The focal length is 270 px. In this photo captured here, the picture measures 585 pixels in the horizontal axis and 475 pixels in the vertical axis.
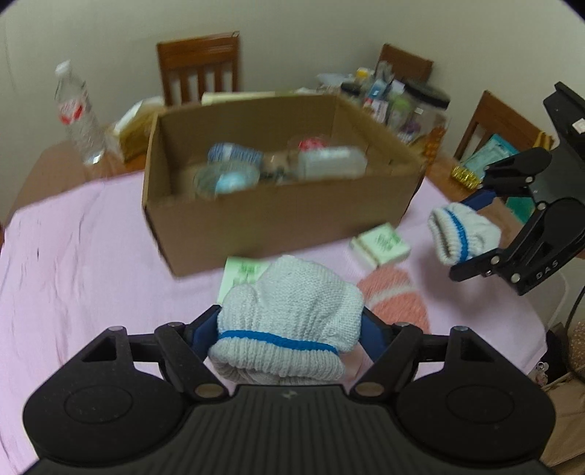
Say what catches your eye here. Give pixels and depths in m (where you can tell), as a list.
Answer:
- water bottle (79, 113)
- pink cloth (73, 256): 0.267 m
- bunched grey knit glove (289, 311): 0.120 m
- cardboard box (278, 205): 0.229 m

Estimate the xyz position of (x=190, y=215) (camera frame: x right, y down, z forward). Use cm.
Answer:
(-7.8, -2.5, 20.7)

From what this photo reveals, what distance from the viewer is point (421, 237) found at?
1.075 feet

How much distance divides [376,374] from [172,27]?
4.380 feet

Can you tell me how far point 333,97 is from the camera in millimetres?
377

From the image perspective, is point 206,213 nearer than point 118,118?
Yes

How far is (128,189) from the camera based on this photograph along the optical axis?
355 millimetres

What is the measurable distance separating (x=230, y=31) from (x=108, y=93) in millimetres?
628

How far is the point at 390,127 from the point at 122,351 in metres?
0.54

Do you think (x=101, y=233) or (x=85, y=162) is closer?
(x=101, y=233)

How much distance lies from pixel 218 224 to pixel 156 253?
11.3 cm

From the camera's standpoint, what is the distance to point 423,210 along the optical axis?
36.4 centimetres

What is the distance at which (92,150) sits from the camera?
39.6 cm

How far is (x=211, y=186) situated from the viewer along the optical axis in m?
0.31

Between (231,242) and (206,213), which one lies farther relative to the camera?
(231,242)

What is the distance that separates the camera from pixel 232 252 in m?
0.26

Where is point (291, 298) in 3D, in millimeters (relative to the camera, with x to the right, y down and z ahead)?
(1, 24, 123)

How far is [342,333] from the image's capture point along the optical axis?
0.401 ft
